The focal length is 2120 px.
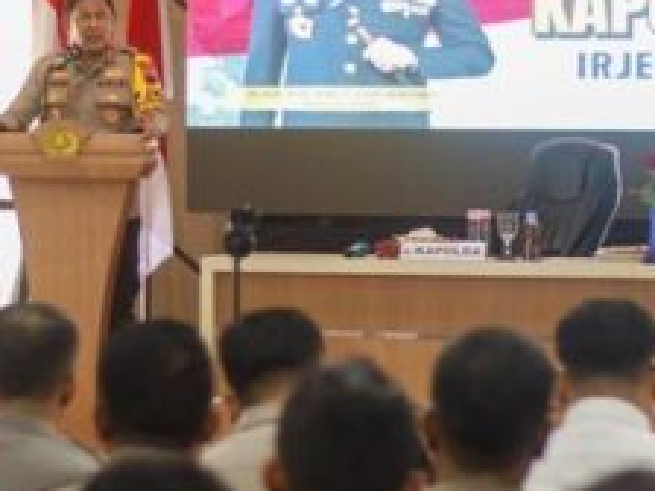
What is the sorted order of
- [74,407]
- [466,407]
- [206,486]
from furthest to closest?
[74,407], [466,407], [206,486]

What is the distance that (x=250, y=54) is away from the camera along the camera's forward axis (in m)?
8.48

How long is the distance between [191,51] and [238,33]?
0.72ft

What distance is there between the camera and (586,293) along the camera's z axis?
685 centimetres

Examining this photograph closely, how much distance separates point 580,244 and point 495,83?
3.42ft

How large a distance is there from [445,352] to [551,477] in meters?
0.54

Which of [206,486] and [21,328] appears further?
[21,328]

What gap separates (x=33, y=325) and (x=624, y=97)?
5175 mm

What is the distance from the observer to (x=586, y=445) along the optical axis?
3.34 m

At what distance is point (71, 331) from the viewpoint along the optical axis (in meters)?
3.33

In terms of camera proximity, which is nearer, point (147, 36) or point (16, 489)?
point (16, 489)

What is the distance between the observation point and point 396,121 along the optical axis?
8.36m

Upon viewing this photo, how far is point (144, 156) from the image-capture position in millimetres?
5974

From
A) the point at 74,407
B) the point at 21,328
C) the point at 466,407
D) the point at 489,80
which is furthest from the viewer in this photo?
the point at 489,80

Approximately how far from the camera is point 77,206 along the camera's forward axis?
604cm

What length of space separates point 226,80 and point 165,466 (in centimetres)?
674

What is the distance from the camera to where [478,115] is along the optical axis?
8.31 meters

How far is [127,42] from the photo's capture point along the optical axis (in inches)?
328

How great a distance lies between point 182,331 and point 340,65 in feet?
17.7

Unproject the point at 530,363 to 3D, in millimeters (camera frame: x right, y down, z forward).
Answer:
(264, 154, 2756)

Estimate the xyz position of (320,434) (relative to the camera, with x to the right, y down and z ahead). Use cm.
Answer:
(-1, 21, 231)

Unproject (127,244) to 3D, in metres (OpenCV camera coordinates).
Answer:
(-0.61, 0.00, 6.46)
